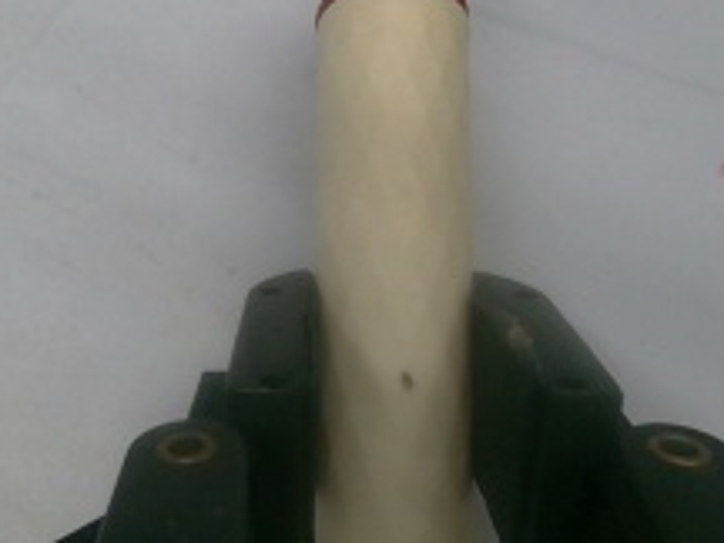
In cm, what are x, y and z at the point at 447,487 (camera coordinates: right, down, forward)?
(1.0, 2.6, 8.6)

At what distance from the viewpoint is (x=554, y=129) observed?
144mm

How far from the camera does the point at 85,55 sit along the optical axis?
14.6 cm

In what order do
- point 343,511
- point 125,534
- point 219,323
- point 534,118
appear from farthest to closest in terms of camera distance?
point 534,118, point 219,323, point 343,511, point 125,534

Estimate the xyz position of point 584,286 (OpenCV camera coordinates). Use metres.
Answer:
(0.039, 0.003, 0.131)

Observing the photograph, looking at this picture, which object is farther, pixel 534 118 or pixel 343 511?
pixel 534 118

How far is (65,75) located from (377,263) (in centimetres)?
8.9

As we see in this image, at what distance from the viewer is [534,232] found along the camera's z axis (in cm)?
13.5

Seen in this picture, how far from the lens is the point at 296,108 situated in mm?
143

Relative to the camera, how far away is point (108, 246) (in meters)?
0.129

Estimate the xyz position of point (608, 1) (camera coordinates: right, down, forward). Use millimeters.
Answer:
(51, -56, 158)

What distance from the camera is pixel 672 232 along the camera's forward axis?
136 millimetres

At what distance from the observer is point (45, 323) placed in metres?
0.123

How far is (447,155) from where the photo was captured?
9.6cm

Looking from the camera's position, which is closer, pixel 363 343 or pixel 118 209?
pixel 363 343

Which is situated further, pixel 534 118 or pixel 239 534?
pixel 534 118

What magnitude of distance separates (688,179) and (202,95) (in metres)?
0.094

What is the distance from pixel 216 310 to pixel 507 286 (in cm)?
5.3

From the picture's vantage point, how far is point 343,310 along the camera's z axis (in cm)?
9.2

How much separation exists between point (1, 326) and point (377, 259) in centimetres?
7.1

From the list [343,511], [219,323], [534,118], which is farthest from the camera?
[534,118]

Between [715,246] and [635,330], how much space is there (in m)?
0.024
